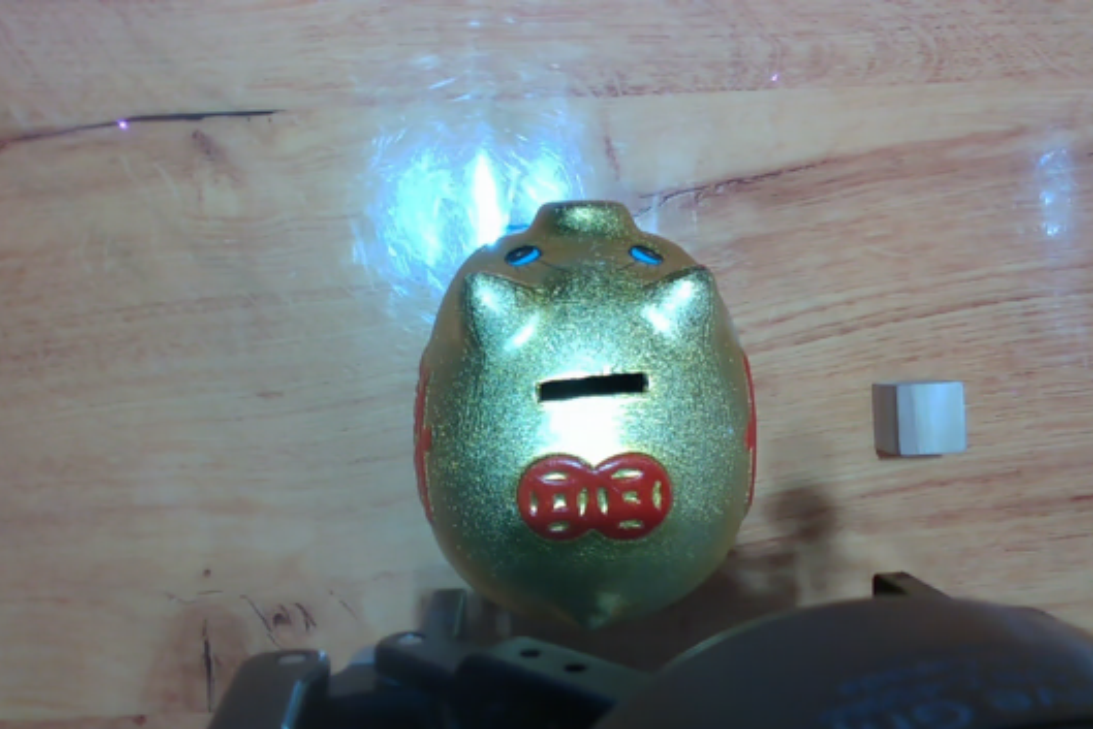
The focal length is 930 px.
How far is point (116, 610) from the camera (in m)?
0.429
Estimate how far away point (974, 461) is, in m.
0.427
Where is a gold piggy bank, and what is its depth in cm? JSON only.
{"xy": [585, 399], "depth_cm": 30.8}
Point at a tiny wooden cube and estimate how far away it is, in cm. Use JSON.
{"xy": [916, 405], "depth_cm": 39.5}
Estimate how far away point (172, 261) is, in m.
0.426
